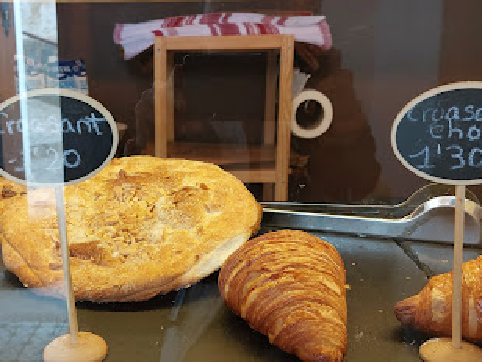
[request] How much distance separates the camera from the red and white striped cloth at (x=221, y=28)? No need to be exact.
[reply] Close to 125 centimeters.
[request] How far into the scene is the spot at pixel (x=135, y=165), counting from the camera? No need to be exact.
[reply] Roughly 124 centimeters from the viewpoint.
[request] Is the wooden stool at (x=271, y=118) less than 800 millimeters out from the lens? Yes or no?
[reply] no
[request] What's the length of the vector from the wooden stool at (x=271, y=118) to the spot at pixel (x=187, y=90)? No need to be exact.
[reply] Just about 16 centimeters.
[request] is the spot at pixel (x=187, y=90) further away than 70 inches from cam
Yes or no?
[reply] no
